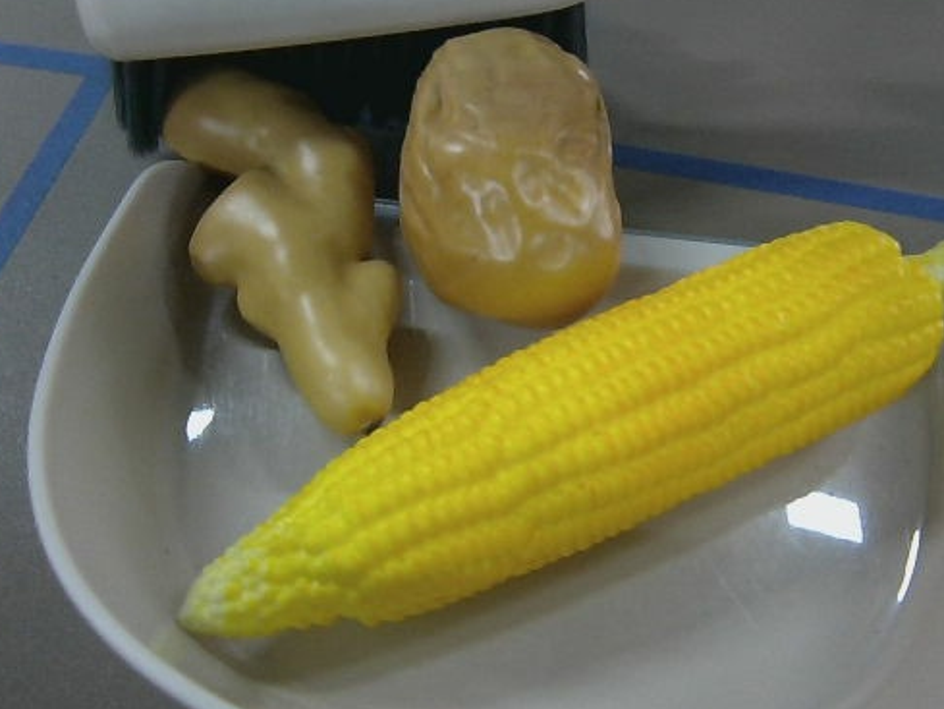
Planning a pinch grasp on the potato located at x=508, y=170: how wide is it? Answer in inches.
Somewhere near 2.0 in.
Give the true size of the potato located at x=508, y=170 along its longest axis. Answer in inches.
Best guess, 2.8 in.
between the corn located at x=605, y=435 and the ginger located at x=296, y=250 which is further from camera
Probably the ginger.
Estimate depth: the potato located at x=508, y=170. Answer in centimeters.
20.2 cm from the camera.
